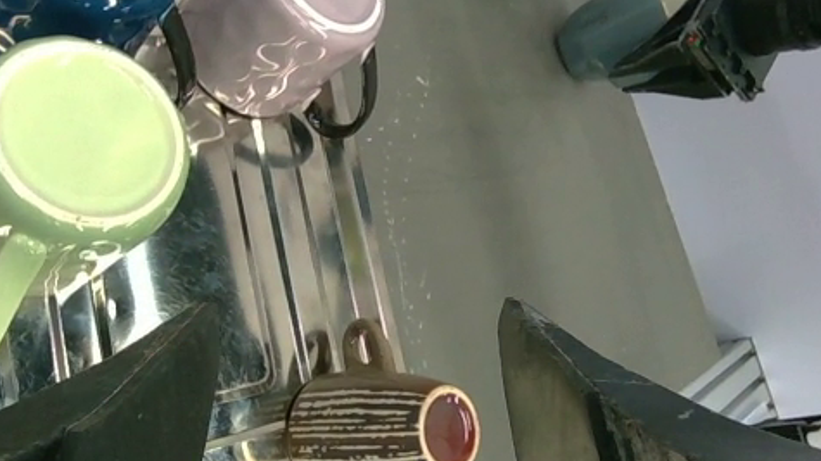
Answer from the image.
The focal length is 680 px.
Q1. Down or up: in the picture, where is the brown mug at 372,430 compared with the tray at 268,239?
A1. down

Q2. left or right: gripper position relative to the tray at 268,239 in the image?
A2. right

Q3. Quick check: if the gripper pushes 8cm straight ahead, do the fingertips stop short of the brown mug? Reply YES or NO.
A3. NO

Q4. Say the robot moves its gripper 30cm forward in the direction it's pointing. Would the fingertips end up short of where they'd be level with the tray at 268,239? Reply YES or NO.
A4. NO

